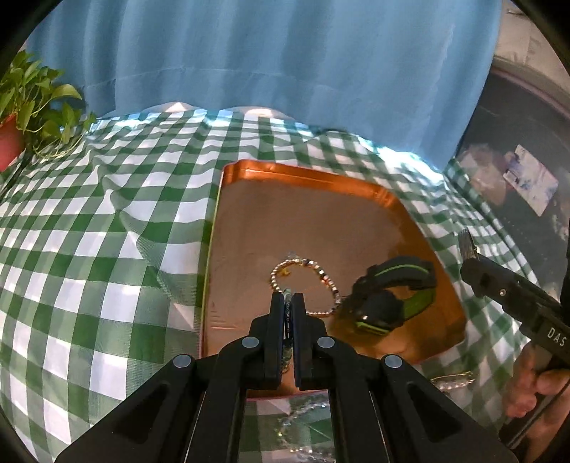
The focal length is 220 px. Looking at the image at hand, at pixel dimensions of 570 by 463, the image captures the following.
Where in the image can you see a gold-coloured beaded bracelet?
[303, 281]

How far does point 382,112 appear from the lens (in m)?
0.38

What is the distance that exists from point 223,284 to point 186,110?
0.44 meters

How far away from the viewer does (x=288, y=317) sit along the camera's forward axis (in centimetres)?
10.4

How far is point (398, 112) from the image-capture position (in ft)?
1.23

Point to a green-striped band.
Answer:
[392, 296]

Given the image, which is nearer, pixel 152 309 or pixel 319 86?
pixel 152 309

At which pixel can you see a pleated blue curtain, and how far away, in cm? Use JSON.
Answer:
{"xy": [285, 53], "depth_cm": 33.3}

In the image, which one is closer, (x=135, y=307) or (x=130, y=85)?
(x=135, y=307)

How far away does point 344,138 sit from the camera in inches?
16.44

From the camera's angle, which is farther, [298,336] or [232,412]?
[298,336]

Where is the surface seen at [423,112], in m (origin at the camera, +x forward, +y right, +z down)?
(0.369, 0.320, -0.299)

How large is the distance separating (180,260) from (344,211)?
0.20 meters

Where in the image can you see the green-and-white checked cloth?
(89, 249)

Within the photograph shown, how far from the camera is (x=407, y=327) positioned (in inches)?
6.60

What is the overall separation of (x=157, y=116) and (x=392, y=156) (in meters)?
0.56

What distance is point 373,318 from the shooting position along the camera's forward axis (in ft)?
0.49

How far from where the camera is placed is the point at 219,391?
5.1 centimetres

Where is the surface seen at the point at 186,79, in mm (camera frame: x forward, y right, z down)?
(337, -212, -342)

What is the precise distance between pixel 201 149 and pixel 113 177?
0.14 m

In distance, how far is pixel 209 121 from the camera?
0.38 metres
